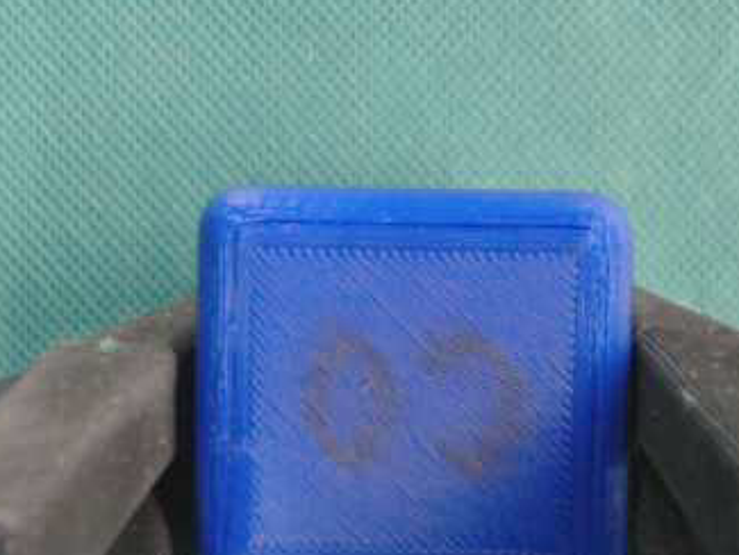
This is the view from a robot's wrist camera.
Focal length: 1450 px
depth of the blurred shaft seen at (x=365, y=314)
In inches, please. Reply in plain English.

I'd need a view that shows the blurred shaft, and this one doesn't.

Find the blue block and give the pixel.

(x=410, y=394)

The point at (x=112, y=451): less than 10 in from camera? Answer yes or no.

Yes.

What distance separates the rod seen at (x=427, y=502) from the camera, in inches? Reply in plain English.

I can't spot any rod.

Estimate depth: the point at (x=724, y=69). In inches, please. Reply in plain English.

Depth: 7.2 in.

